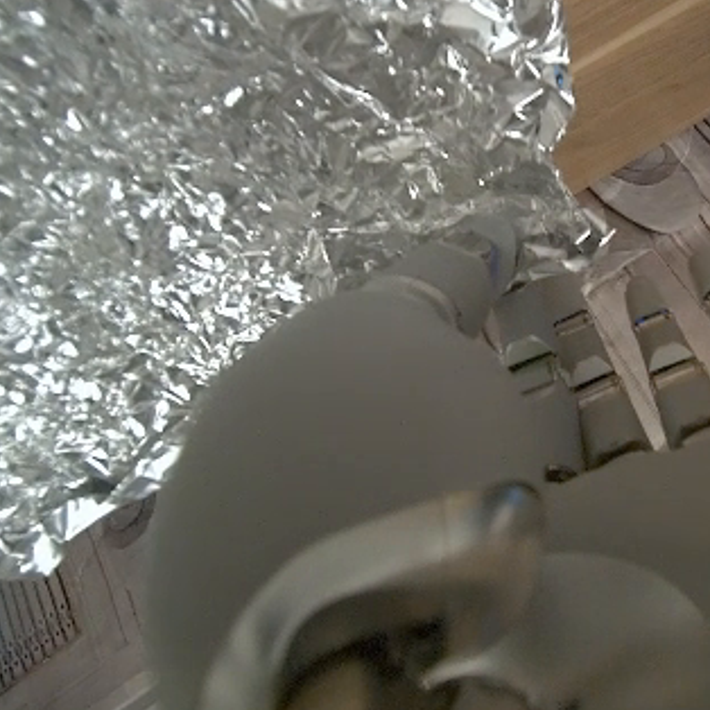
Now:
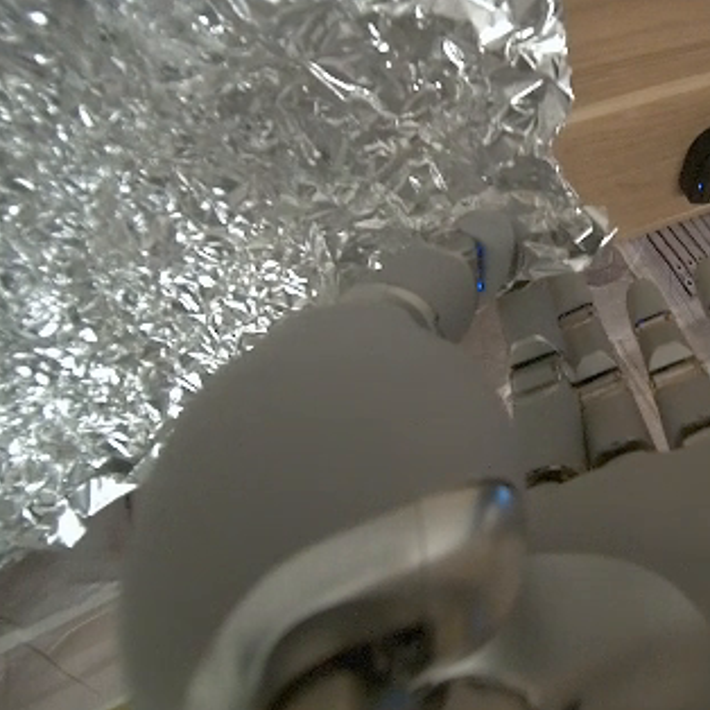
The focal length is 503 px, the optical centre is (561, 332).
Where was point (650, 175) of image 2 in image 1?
[690, 73]
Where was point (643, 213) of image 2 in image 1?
[686, 109]
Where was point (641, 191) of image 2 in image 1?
[682, 89]
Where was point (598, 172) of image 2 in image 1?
[642, 83]
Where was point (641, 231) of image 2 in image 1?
[687, 124]
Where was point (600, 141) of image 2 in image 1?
[641, 56]
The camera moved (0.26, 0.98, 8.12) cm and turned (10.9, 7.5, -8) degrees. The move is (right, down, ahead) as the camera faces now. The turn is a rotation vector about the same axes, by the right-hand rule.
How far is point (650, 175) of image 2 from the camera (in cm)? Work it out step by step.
Same point in image 1: (690, 73)
Lens distortion: small, but non-square pixels can throw off triangulation
Depth by eye ≈ 43.2 cm
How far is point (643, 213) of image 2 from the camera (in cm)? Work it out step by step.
Same point in image 1: (686, 109)
Lens distortion: small, but non-square pixels can throw off triangulation
Depth by eye ≈ 48.7 cm
